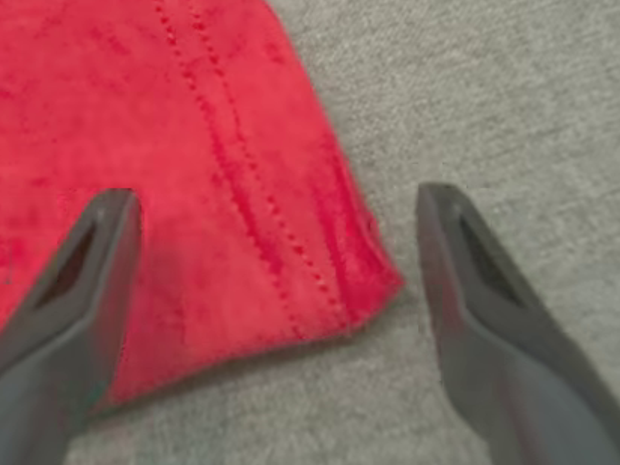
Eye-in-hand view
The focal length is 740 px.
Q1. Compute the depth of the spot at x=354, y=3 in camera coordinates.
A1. ~128 mm

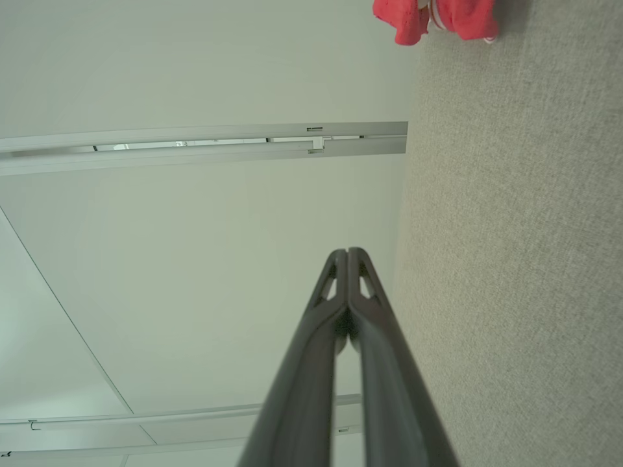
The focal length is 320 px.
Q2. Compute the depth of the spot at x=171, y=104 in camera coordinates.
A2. ~601 mm

